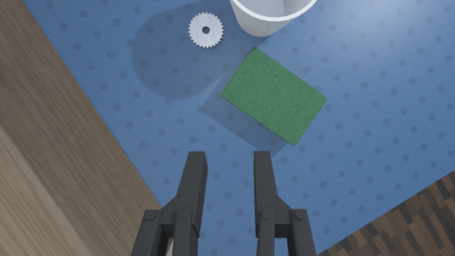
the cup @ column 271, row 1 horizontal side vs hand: right
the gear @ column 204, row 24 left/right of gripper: left
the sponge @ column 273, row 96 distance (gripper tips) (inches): 5.7
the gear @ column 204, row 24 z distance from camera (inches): 11.2
